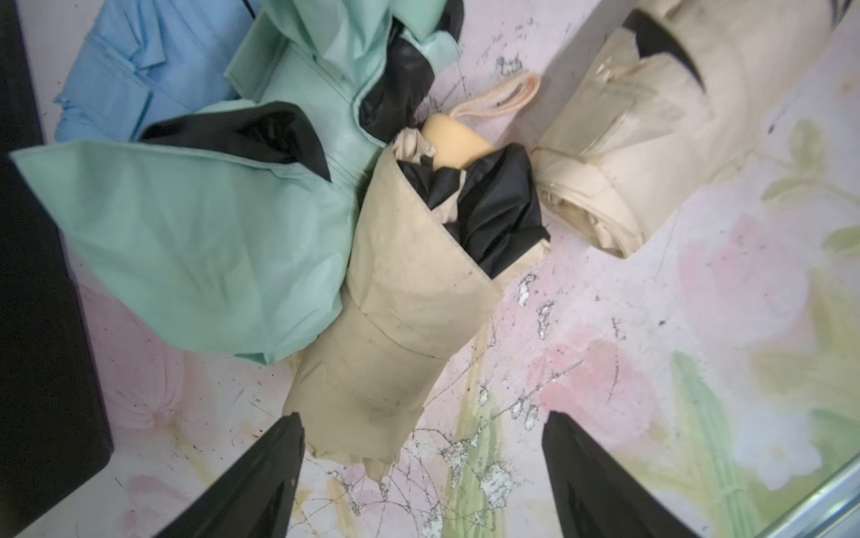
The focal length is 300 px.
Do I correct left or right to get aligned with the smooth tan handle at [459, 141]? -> right
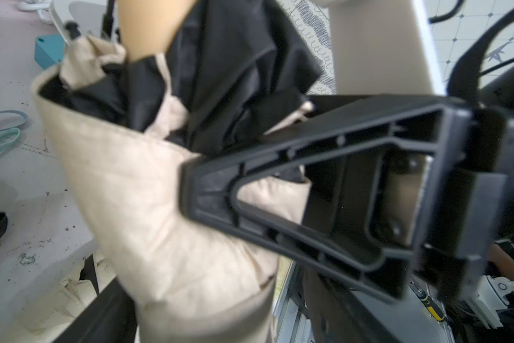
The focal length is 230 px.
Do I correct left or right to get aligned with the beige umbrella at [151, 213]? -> left
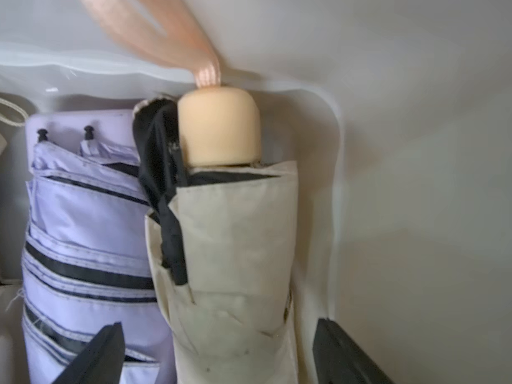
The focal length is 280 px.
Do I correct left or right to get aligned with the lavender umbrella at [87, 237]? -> left
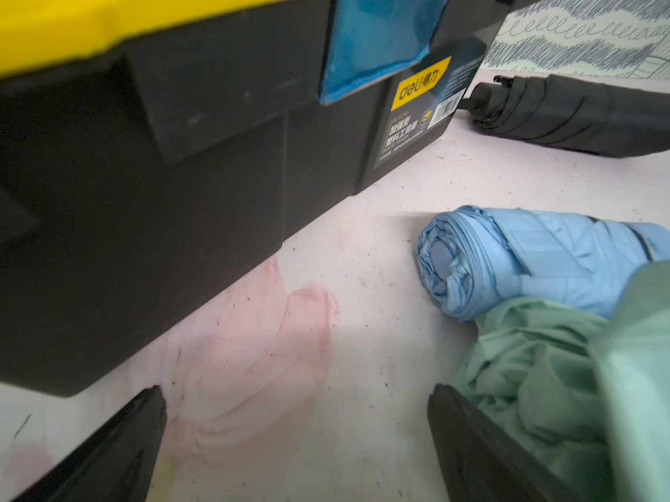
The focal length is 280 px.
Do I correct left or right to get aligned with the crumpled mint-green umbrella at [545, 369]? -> right
